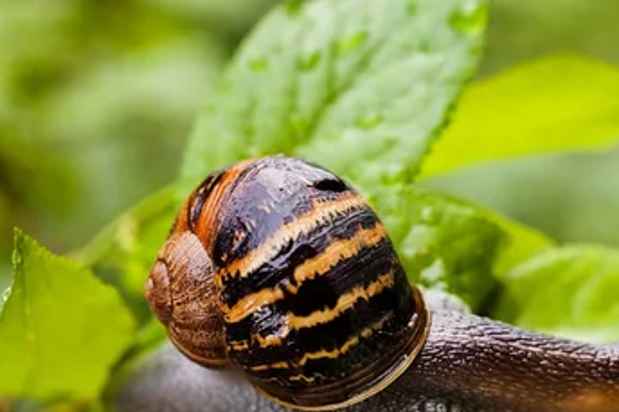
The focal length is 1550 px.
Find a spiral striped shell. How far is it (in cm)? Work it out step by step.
Location: (287, 283)
Endpoints: (179, 214), (409, 362)
Size in the image = √((409 − 179)² + (362 − 214)²) = 274 px
Physical size ≈ 3.1 cm
Distance = focal length × physical size / size in the image = 1550 × 3.1 / 274 = 17.5 cm
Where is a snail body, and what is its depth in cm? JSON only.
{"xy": [348, 340], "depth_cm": 17.5}
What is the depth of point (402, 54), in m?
0.179
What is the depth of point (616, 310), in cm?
19.0
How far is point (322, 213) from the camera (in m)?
0.170
